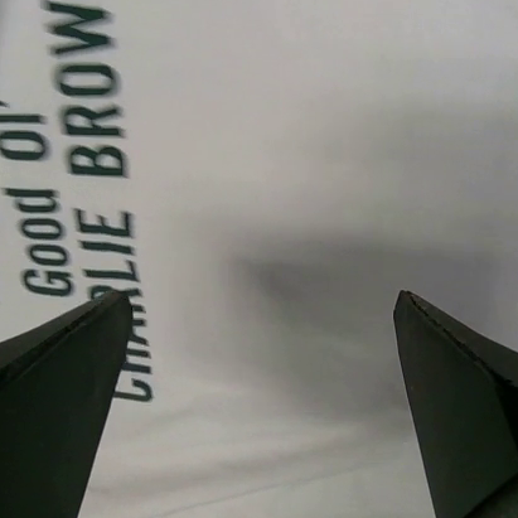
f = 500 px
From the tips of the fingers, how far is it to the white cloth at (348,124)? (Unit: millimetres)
Distance is 82 mm.

